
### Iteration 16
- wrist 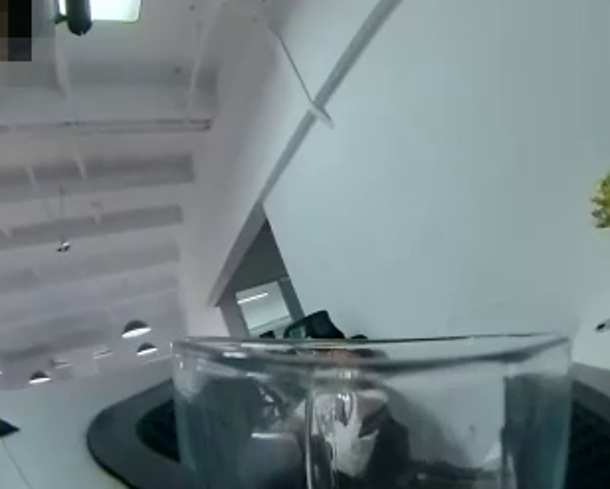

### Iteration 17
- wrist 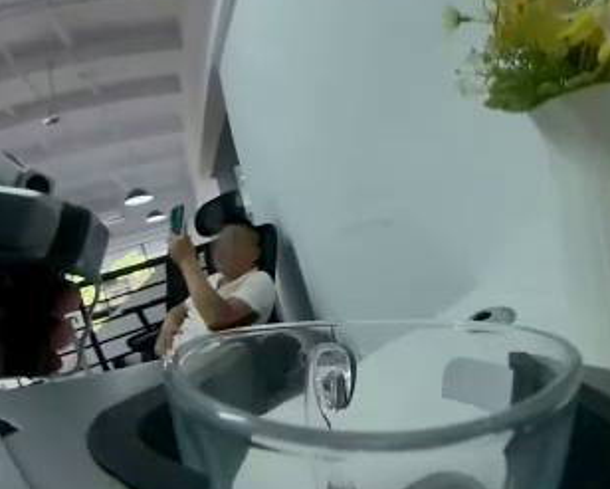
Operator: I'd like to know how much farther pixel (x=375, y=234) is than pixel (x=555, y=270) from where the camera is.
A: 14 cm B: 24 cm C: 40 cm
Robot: C
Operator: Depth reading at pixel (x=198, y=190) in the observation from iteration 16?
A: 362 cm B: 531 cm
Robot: A
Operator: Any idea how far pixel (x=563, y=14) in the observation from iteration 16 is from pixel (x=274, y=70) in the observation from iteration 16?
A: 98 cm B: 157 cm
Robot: B
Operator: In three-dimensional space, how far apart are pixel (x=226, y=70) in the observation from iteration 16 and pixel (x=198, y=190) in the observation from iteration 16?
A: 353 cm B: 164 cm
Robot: B
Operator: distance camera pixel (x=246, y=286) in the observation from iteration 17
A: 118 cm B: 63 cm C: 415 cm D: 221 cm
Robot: A
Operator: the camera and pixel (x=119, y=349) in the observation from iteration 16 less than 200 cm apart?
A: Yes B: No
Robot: B
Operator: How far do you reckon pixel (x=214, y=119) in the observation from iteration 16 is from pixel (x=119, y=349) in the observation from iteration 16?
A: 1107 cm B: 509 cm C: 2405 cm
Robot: B
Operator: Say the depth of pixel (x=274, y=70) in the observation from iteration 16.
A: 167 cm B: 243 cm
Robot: A
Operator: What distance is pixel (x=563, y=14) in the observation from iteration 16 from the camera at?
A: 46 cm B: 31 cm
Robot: A
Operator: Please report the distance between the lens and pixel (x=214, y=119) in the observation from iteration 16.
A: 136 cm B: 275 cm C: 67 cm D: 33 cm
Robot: B
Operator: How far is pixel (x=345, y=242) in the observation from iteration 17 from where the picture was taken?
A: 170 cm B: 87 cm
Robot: B
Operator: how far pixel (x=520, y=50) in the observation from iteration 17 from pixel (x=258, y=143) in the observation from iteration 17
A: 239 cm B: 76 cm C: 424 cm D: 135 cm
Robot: D
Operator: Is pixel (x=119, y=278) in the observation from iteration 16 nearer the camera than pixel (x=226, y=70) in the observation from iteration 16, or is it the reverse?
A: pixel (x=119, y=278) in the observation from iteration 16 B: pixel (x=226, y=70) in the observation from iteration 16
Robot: B
